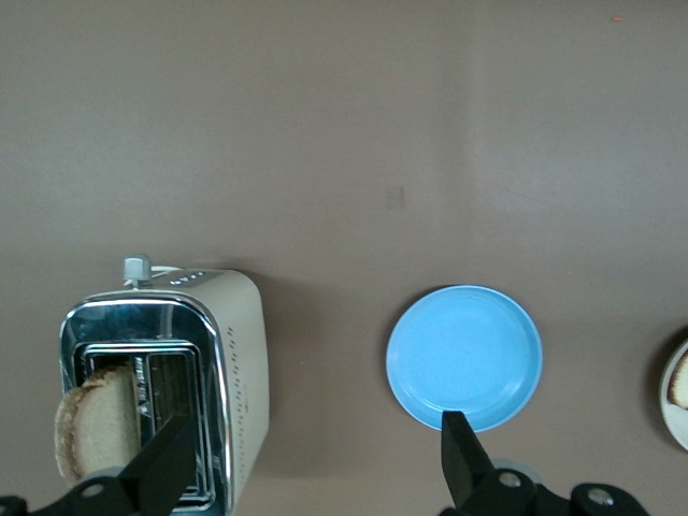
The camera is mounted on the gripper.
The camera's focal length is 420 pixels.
Is the surface at (45, 413) less than 42 inches from the camera?
Answer:
yes
What distance is the surface at (671, 191) from the camera at in inches? Leave out the unit.
Answer:
21
Along the viewing direction, how far away is the surface at (175, 57) in inches? Leave out the unit.
Answer:
20
